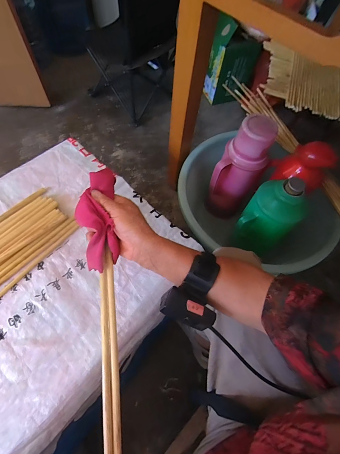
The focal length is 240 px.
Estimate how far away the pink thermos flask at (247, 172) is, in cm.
73.3
